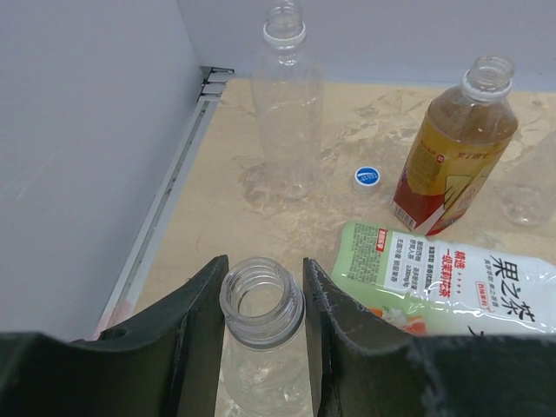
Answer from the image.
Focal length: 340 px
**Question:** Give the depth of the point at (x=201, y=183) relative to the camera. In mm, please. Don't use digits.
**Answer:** four hundred twenty-seven millimetres

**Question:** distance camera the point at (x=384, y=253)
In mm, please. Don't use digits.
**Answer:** two hundred seventy millimetres

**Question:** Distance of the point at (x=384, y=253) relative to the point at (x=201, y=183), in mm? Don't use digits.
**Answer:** two hundred fifty-one millimetres

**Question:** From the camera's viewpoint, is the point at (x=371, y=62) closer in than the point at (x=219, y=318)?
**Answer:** no

